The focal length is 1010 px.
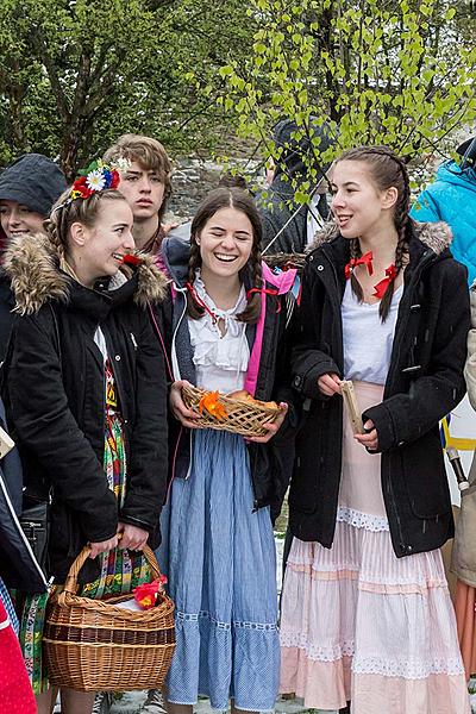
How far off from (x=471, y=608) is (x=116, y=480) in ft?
4.81

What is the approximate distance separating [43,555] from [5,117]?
47.4ft

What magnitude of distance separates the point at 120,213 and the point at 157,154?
85 cm

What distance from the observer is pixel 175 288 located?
3.79 m

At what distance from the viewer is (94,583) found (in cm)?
343

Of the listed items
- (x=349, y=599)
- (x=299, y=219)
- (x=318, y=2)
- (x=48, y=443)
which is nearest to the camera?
(x=48, y=443)

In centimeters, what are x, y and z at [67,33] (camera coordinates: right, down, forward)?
(-264, -499, 1562)

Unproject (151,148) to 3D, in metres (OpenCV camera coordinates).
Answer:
(-0.36, -0.87, 4.22)

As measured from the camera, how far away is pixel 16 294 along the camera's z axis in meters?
3.27

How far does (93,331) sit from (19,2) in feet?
43.9

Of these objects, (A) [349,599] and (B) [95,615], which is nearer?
(B) [95,615]

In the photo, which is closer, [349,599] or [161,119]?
[349,599]

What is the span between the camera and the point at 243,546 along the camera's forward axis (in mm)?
3725

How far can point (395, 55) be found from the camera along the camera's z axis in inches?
288

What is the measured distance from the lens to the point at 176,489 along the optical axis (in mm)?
3734

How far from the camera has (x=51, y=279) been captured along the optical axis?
10.8 feet

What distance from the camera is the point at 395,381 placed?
368 cm

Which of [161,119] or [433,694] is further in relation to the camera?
[161,119]

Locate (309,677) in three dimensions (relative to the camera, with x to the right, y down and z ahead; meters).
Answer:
(0.27, 1.21, 3.83)

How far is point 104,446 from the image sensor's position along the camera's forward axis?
134 inches

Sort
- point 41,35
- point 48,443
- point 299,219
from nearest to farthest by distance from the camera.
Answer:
1. point 48,443
2. point 299,219
3. point 41,35

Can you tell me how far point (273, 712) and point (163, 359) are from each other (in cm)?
170

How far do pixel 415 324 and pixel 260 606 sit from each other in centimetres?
118
